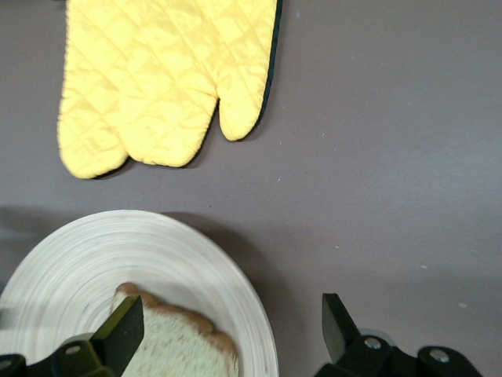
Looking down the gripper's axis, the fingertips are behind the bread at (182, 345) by 10.6 cm.
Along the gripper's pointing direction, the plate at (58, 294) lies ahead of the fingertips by 15.2 cm.
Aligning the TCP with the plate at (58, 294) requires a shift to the left.
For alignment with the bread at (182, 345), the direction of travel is left.
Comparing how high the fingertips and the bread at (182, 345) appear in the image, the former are higher.
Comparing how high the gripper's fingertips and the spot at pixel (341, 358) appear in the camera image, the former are higher.
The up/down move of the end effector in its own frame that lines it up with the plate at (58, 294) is 6.9 cm down.
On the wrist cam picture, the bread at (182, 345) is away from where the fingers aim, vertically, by 9.8 cm down.
